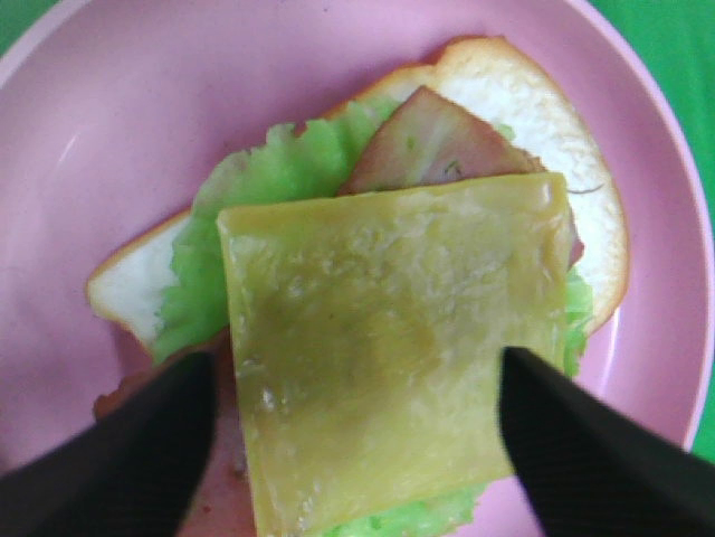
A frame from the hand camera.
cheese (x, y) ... [391, 348]
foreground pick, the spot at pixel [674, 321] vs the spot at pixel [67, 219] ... the spot at pixel [67, 219]
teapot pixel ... not visible
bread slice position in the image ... [503, 91]
